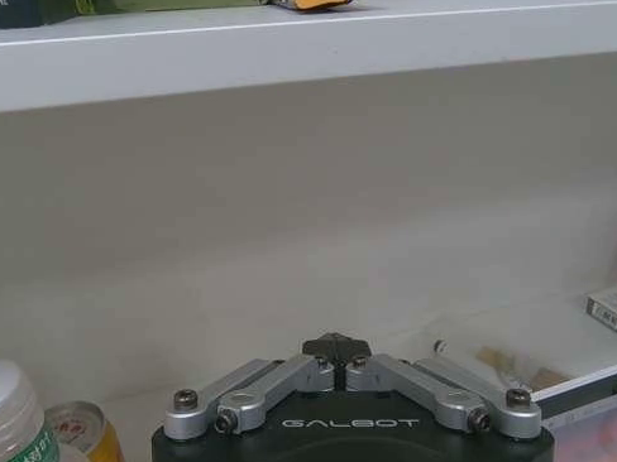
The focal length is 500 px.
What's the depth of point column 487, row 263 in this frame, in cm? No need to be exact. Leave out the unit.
55
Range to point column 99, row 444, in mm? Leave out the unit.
334
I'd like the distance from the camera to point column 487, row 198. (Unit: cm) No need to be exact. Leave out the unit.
51
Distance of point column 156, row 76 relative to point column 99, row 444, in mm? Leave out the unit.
283
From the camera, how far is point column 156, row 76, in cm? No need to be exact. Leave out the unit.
15
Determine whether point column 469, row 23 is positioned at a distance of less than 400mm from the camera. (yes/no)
Yes
